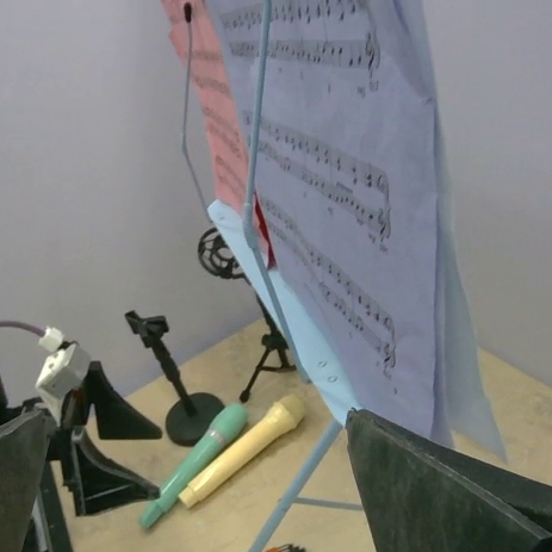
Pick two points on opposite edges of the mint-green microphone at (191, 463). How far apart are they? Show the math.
Physical size ≈ 23.0 cm
Edge pixels: (139, 520), (243, 408)
Size in the image = sqrt((243 - 139)^2 + (520 - 408)^2) = 153 px
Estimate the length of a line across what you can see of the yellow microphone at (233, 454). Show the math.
Physical size ≈ 23.5 cm
Edge pixels: (179, 498), (301, 401)
Size in the image = sqrt((301 - 179)^2 + (498 - 401)^2) = 156 px
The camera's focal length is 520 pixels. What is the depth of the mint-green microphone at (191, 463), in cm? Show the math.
Distance = focal length * physical size / size in the image = 520 * 23.0 / 153 = 78.2 cm
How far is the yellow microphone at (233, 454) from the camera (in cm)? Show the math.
Distance = focal length * physical size / size in the image = 520 * 23.5 / 156 = 78.3 cm
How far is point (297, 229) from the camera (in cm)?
26.6
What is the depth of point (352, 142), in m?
0.17
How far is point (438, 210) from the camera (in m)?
0.14
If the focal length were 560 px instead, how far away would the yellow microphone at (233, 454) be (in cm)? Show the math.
Distance = focal length * physical size / size in the image = 560 * 23.5 / 156 = 84.4 cm
